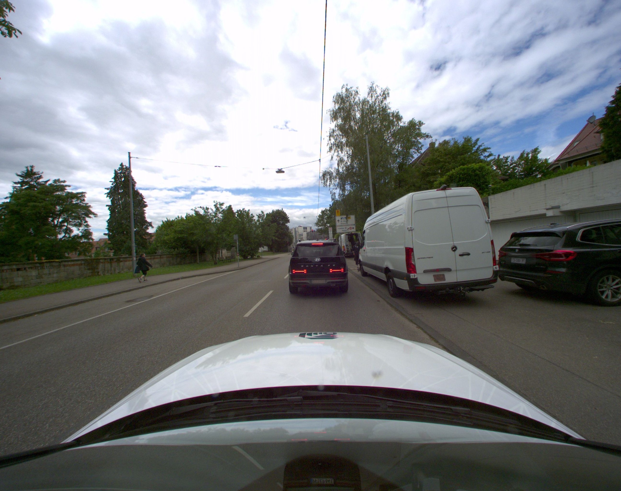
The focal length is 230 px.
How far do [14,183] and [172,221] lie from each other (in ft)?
204

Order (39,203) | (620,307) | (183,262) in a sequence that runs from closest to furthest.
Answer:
(620,307), (183,262), (39,203)

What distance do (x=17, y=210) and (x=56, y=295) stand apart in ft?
128

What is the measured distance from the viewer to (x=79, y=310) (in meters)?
7.35

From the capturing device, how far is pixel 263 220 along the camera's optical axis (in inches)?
1442

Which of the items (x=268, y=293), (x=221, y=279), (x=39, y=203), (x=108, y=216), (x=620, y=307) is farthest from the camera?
(x=108, y=216)

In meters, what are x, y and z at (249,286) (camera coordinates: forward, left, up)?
(9.19, 2.59, -1.65)

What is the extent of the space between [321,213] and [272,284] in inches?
2215

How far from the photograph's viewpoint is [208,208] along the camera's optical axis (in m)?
22.5

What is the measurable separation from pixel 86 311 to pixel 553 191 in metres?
16.9

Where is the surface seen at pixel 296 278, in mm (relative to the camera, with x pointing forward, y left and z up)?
(6869, 535, -996)

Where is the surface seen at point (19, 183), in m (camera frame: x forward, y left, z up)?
(58.81, 74.76, 15.25)

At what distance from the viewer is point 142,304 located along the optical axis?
7.65m

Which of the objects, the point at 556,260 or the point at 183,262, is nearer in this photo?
the point at 556,260

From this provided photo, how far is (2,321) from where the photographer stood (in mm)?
6359

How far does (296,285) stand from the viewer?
22.4ft

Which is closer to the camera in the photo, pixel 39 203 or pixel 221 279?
pixel 221 279

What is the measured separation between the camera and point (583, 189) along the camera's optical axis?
26.2 feet

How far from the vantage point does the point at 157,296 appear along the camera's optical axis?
8.93 metres

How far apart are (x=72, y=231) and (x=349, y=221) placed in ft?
175

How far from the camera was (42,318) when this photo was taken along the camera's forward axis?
663 centimetres

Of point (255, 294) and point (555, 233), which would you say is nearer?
point (555, 233)

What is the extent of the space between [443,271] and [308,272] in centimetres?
342
